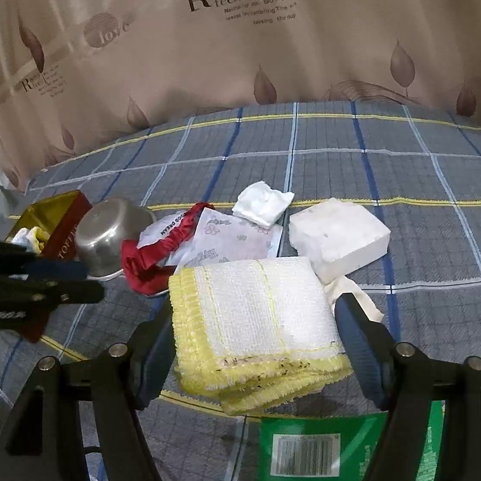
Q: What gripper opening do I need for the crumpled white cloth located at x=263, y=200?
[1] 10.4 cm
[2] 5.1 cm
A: [2]
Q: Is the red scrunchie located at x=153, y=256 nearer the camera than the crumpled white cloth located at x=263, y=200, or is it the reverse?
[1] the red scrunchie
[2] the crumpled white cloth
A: [1]
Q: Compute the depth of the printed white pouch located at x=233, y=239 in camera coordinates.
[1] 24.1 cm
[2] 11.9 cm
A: [1]
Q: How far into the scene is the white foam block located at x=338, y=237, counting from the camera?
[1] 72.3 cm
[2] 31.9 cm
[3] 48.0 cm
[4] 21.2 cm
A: [4]
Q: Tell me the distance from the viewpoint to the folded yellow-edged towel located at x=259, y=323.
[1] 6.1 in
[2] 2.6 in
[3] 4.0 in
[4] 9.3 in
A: [3]
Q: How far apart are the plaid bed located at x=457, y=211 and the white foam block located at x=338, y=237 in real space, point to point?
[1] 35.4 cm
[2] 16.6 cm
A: [2]
